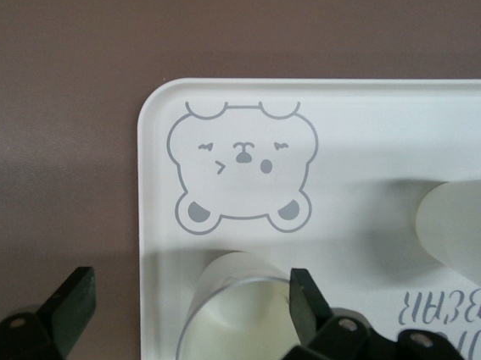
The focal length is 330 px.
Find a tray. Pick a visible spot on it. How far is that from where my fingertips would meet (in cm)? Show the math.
Where the fingertips would meet: at (191, 286), depth: about 16.4 cm
Tray: at (299, 173), depth: about 22.8 cm
Forward = object depth - fingertip depth = 22.8 - 16.4 = 6.4 cm
Right of the fingertips: about 7.0 cm
Down from the fingertips: about -5.5 cm
Distance = sqrt(forward^2 + right^2 + down^2) = sqrt(6.4^2 + 7.0^2 + (-5.5)^2) = 11.0 cm
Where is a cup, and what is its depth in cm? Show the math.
Pixel: (448, 222)
Opposite edges: (448, 183), (448, 265)
Apparent span = 265 - 183 = 82 px
Actual span: about 5.3 cm
Depth = focal length * actual span / apparent span = 330 * 5.3 / 82 = 21.3 cm
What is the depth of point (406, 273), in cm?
23.2
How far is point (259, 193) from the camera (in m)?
0.23
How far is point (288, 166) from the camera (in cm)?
22.7
